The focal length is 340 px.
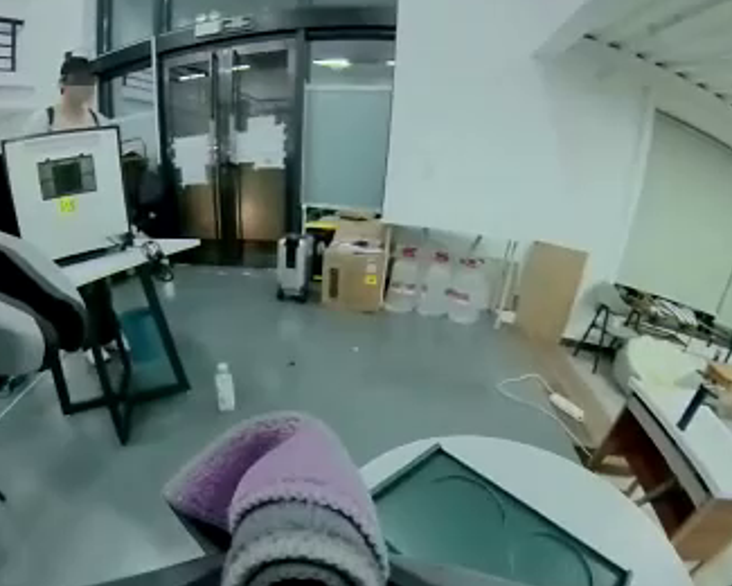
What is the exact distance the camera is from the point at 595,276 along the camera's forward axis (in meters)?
2.948

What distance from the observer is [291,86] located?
2942mm

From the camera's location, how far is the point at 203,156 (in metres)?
3.119

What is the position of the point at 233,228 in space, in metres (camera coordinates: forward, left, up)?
(3.288, 1.287, 0.679)

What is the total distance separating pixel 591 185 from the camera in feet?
9.112

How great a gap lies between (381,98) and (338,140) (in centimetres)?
50.7

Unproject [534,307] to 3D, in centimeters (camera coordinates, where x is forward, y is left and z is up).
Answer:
(302.0, -152.2, -8.0)

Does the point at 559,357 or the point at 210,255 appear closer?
the point at 559,357

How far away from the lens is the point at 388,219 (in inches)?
105.55

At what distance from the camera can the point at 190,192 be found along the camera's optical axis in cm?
320.1

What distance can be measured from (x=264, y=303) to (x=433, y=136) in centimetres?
188.9

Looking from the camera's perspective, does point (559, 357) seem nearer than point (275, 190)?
Yes

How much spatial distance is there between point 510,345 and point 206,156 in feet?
10.274

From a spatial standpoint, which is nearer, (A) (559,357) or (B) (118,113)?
(A) (559,357)

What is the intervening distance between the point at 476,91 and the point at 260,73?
1839mm

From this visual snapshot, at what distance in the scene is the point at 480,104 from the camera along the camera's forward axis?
8.886 ft

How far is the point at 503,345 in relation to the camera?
90.10 inches

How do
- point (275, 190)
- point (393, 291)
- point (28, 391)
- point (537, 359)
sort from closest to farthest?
point (28, 391) < point (537, 359) < point (393, 291) < point (275, 190)

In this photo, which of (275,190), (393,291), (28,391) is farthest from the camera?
(275,190)

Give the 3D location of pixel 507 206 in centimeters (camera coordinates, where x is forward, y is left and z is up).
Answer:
(288.0, -117.7, 75.0)

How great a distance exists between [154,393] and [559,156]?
10.892ft

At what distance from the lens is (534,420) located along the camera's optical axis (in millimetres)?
1532

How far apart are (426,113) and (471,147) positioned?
44.0 centimetres
